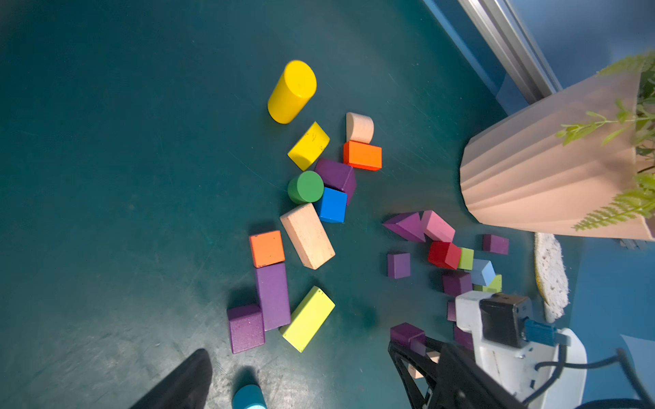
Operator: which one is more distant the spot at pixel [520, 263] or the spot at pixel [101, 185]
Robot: spot at pixel [520, 263]
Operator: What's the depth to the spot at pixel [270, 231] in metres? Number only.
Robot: 0.229
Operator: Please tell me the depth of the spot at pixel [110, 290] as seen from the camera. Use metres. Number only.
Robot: 0.186
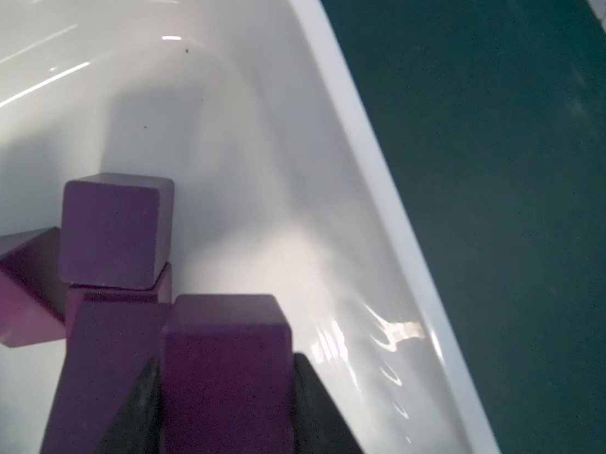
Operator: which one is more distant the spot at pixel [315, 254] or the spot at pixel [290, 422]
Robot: spot at pixel [315, 254]
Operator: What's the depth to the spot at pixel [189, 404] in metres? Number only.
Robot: 0.081
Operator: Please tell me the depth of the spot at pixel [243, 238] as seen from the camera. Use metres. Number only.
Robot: 0.144
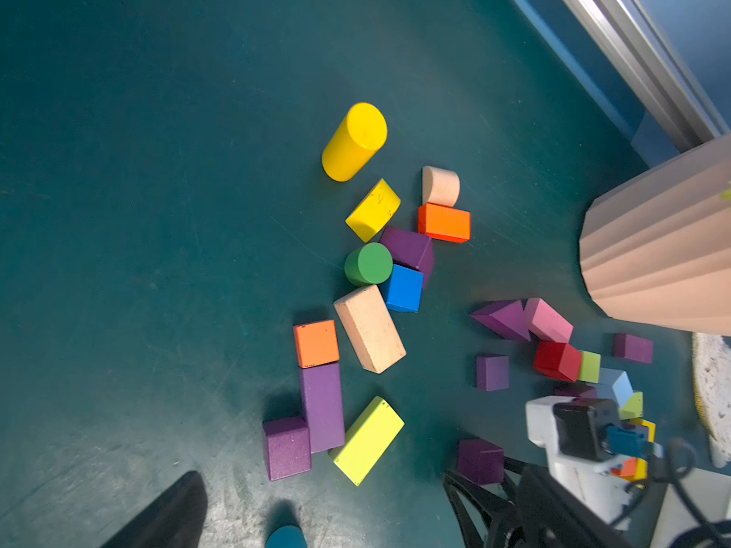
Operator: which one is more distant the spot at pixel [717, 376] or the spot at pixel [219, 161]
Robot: spot at pixel [717, 376]
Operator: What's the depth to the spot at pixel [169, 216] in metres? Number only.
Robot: 0.216
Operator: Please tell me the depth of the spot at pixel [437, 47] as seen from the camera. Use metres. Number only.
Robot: 0.323
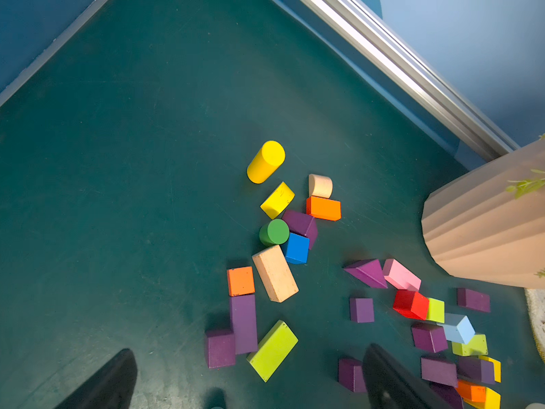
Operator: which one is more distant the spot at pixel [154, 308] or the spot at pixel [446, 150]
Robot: spot at pixel [446, 150]
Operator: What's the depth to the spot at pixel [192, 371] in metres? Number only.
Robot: 0.233
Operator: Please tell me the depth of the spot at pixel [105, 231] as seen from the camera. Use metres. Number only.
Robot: 0.233
